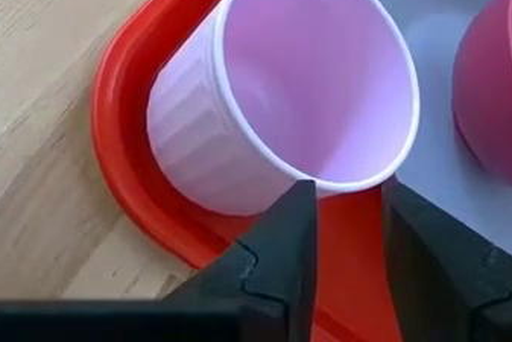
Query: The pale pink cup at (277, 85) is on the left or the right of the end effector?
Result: left
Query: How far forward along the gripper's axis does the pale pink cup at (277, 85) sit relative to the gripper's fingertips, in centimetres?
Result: 14.2 centimetres
